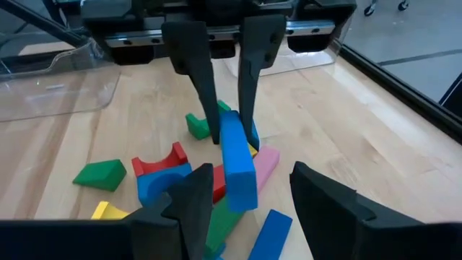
Relative to the gripper, how far over to the left or right is the yellow block located at (106, 211)? Roughly is fine. Answer: 14 centimeters left, roughly.
Going 20 centimeters along the direction the fingers point: short of the yellow block located at (106, 211) still? Answer: nope
left or right for the long blue block located at (268, 245) Answer: Right for the long blue block located at (268, 245).
Could you tell me the side and height adjustment to line the gripper up with the green block located at (102, 174)? Roughly is fine. Answer: Just 16 centimeters left and 9 centimeters down.
